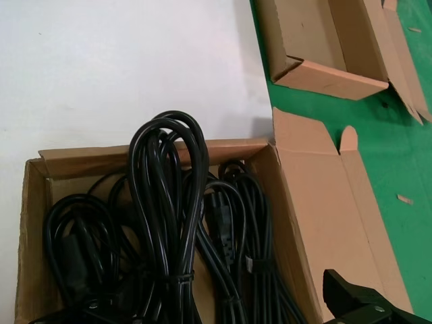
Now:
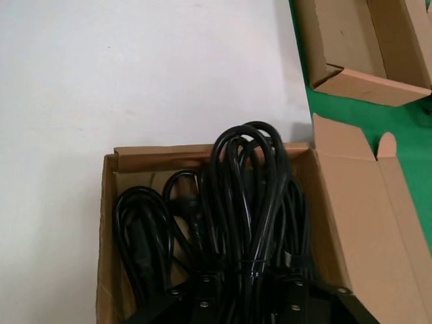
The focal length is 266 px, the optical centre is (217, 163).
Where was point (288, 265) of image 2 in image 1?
[250, 271]
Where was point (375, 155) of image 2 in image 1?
[338, 149]
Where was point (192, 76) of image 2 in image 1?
[141, 68]
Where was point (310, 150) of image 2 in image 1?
[269, 147]
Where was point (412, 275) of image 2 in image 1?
[375, 267]
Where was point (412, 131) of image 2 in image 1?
[372, 125]
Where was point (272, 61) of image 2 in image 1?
[230, 52]
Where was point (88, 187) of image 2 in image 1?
[13, 198]
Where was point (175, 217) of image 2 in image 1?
[122, 227]
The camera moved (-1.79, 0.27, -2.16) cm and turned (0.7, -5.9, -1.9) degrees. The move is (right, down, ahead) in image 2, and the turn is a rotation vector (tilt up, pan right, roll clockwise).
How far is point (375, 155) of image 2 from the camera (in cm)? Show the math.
In image 1: (338, 149)
Lens distortion: small
Without the rotation = (338, 149) rotated by (-0.7, 5.9, 1.9) degrees = (373, 156)
Disparity in x = 373 - 375 = -2 px, too small to triangulate
Depth by eye ≈ 37.8 cm
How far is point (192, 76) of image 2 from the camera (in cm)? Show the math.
In image 1: (141, 68)
Lens distortion: small
Without the rotation = (141, 68) rotated by (-0.7, 5.9, 1.9) degrees = (173, 72)
Disparity in x = 173 - 192 = -19 px
Pixels from centre = 173 - 217 = -44 px
Depth = (focal length · move right - pixels from centre · move ahead) / disparity = (266 · (-1.79) - (-44) · (-2.16)) / (-19) = (-476.14 - 95.04) / (-19) = -571.18 / (-19) = 30.1 cm
